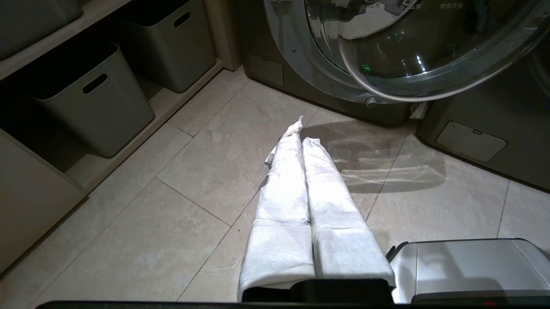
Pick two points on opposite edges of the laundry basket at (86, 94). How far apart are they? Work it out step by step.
Actual size ~ 24.1 cm
Edge pixels: (60, 120), (124, 58)
Size in pixels = sqrt((124 - 60)**2 + (120 - 58)**2) = 89 px
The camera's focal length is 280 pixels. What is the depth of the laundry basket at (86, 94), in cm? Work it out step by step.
Depth = focal length * actual size / size in pixels = 280 * 24.1 / 89 = 75.8 cm
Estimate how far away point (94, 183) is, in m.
0.91
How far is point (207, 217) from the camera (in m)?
0.84
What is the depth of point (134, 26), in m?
0.86
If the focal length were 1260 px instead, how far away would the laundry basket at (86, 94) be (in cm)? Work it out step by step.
Depth = focal length * actual size / size in pixels = 1260 * 24.1 / 89 = 341.2 cm
